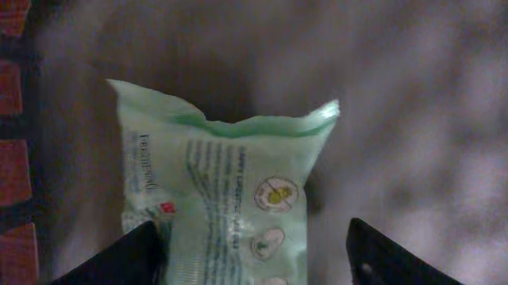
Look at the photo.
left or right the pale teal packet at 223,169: left
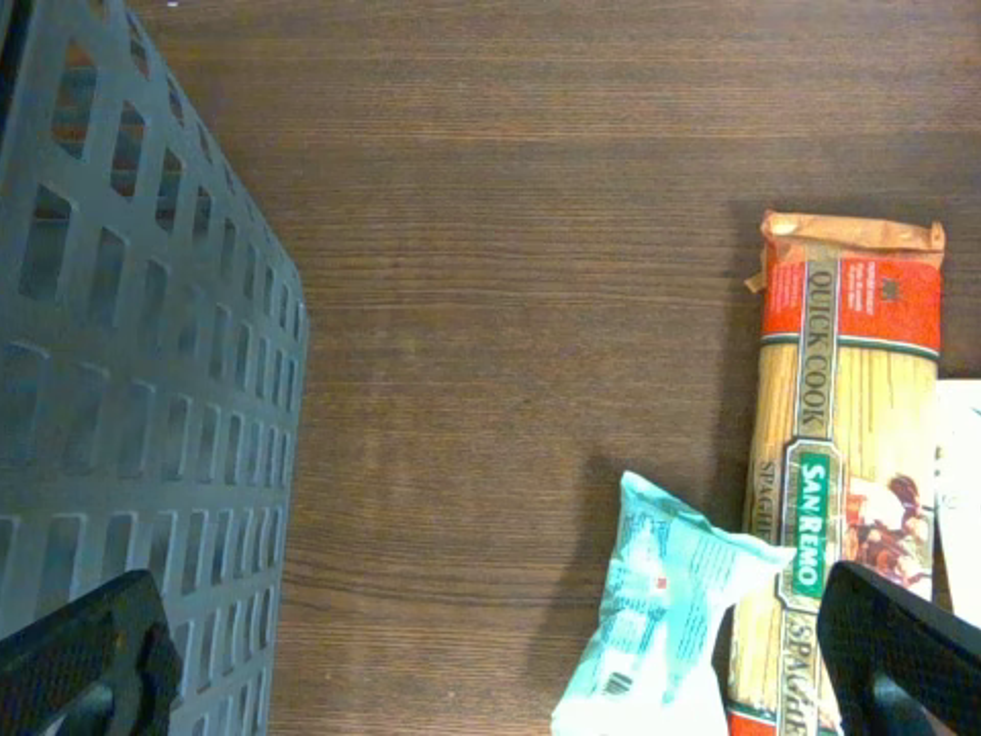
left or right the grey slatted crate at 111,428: left
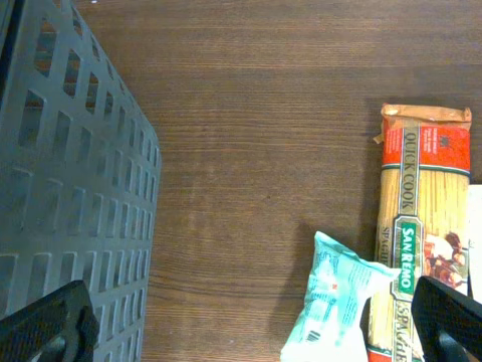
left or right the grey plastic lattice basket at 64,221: left
